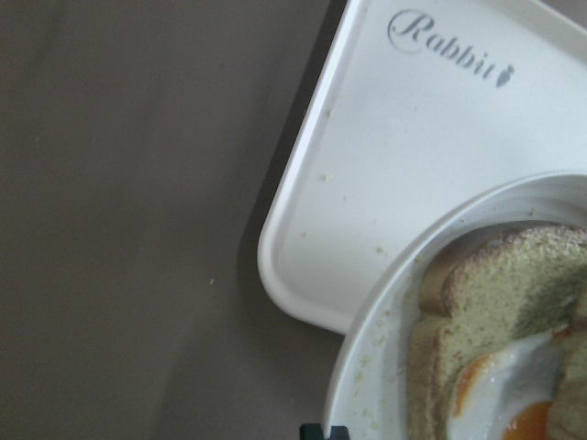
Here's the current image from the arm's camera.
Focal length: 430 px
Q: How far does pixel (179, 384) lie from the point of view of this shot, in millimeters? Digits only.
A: 217
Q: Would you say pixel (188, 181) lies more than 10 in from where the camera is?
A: No.
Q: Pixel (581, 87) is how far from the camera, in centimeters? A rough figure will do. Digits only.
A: 29
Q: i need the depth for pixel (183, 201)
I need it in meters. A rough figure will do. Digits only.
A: 0.22
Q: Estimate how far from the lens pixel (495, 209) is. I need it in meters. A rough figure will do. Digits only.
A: 0.16
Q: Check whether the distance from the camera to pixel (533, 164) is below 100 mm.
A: No.
